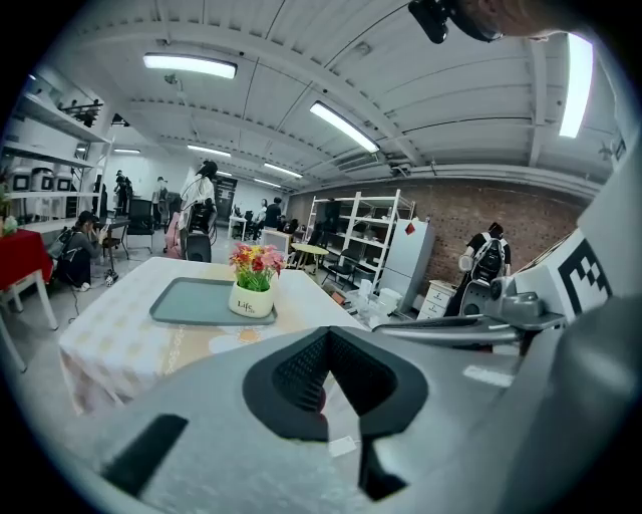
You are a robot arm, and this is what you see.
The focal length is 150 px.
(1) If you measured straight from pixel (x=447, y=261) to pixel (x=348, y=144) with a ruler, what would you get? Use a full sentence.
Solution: The straight-line distance between pixel (x=447, y=261) and pixel (x=348, y=144) is 2.92 m.
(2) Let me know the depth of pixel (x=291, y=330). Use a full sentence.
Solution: From the lens, pixel (x=291, y=330) is about 0.37 m away.
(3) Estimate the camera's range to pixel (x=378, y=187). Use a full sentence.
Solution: From the viewpoint of this photo, pixel (x=378, y=187) is 3.40 m away.
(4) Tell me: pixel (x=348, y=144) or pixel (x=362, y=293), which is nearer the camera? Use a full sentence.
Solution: Looking at pixel (x=348, y=144) and pixel (x=362, y=293), what sits nearer the lens is pixel (x=362, y=293).
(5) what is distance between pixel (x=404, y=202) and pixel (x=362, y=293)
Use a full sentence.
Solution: The vector from pixel (x=404, y=202) to pixel (x=362, y=293) has a length of 1.77 m.
